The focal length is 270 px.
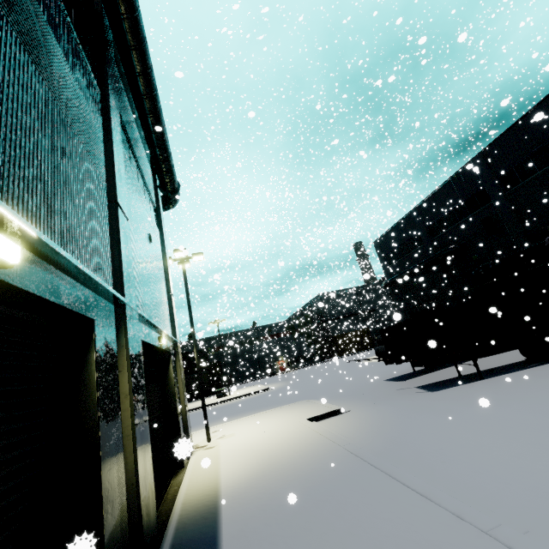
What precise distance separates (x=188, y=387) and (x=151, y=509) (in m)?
41.3

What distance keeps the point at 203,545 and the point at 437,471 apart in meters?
5.33

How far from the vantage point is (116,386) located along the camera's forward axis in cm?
515

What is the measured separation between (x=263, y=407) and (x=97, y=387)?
19.0 meters

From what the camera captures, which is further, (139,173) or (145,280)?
(139,173)

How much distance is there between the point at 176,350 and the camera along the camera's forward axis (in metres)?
13.1

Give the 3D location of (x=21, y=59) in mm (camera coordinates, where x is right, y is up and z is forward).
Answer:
(-3423, 2902, 3707)

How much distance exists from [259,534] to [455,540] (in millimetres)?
3334

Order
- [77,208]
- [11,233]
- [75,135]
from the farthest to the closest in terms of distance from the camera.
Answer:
[75,135] > [77,208] > [11,233]

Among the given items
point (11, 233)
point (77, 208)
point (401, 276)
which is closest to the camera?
point (11, 233)

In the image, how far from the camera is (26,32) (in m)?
3.97

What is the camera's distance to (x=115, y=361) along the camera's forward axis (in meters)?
5.32

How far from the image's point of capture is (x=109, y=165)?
681cm

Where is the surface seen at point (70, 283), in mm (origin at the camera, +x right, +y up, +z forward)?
(-3009, -133, 4055)

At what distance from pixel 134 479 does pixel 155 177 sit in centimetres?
1508

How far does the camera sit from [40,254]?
3.29m

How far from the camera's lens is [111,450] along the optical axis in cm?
451

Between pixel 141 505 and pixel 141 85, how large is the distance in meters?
12.2

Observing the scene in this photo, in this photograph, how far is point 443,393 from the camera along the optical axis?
1286 centimetres

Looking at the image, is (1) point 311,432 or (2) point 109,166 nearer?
(2) point 109,166

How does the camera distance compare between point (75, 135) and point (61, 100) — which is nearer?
point (61, 100)

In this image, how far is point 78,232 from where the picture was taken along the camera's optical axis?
4.62 meters

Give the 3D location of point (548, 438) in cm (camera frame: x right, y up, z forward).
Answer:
(661, -396, 662)
